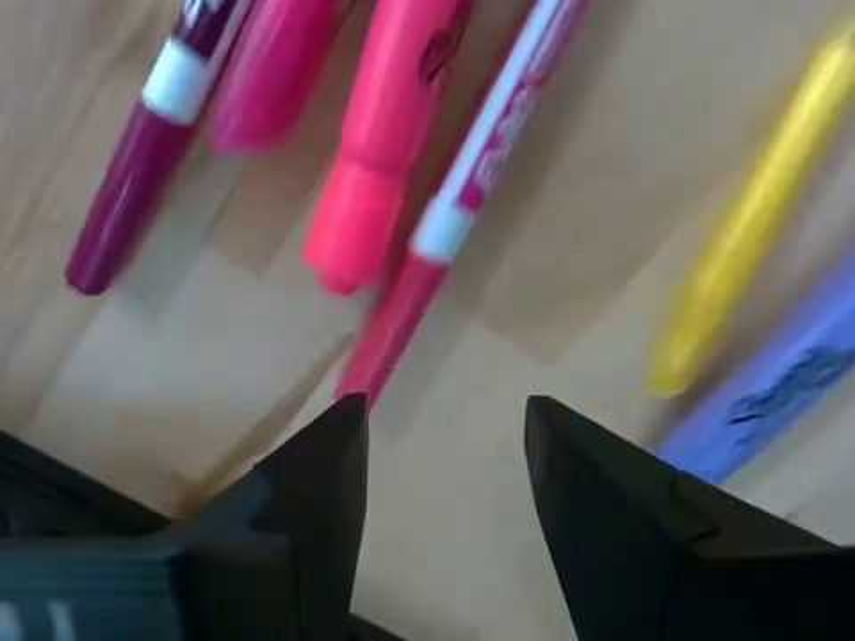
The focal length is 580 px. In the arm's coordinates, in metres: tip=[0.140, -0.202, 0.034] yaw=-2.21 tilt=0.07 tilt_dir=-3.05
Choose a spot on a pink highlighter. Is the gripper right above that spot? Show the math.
Pink highlighter: pixel (385, 143)
Going straight down, the gripper lands at: (437, 343)
Error right in the picture ≈ -0.012 m
Error up in the picture ≈ 0.050 m
Picture right, in the arm's axes = (cos(yaw), sin(yaw)) = (cos(-2.21), sin(-2.21)) = (-0.597, -0.803)
Picture up, in the arm's axes = (-sin(yaw), cos(yaw)) = (0.803, -0.597)
Move = error right × picture right + error up × picture up = -0.012 × (-0.597, -0.803) + 0.050 × (0.803, -0.597) = (0.047, -0.020) m
Goal = tip + move = (0.140, -0.202) + (0.047, -0.020) = (0.187, -0.222) m
Length of the move = √(0.047² + (-0.020)²) = 0.051 m
Lined up (within 0.02 m)? 0.051 ≥ 0.02, so no
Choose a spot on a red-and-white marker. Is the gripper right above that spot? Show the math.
Red-and-white marker: pixel (456, 196)
Going straight down, the gripper lands at: (437, 343)
Error right in the picture ≈ 0.003 m
Error up in the picture ≈ 0.037 m
Picture right, in the arm's axes = (cos(yaw), sin(yaw)) = (cos(-2.21), sin(-2.21)) = (-0.597, -0.803)
Picture up, in the arm's axes = (-sin(yaw), cos(yaw)) = (0.803, -0.597)
Move = error right × picture right + error up × picture up = 0.003 × (-0.597, -0.803) + 0.037 × (0.803, -0.597) = (0.028, -0.024) m
Goal = tip + move = (0.140, -0.202) + (0.028, -0.024) = (0.168, -0.226) m
Length of the move = √(0.028² + (-0.024)²) = 0.037 m
Lined up (within 0.02 m)? 0.037 ≥ 0.02, so no
